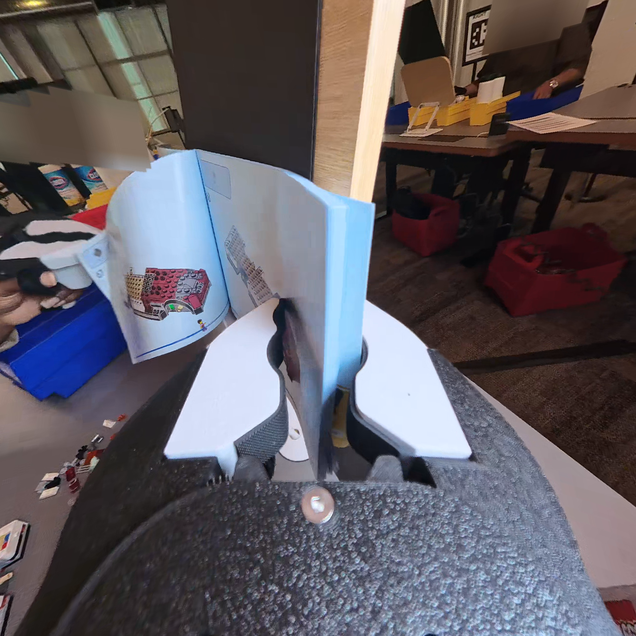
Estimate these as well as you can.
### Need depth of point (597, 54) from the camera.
approx. 2.619 m

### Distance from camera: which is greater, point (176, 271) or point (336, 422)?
point (176, 271)

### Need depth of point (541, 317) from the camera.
approx. 1.288 m

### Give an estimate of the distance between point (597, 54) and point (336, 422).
approx. 4.550 m

